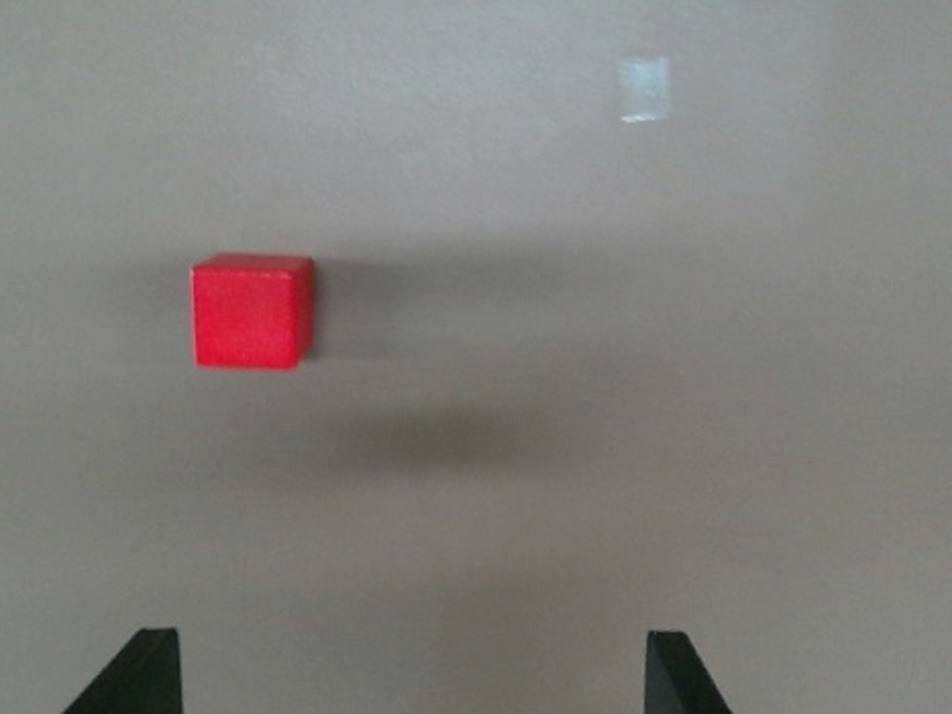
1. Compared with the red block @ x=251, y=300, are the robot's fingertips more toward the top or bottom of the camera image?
Bottom.
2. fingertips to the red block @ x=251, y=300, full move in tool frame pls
9.1cm left, 6.6cm up and 21.6cm forward.
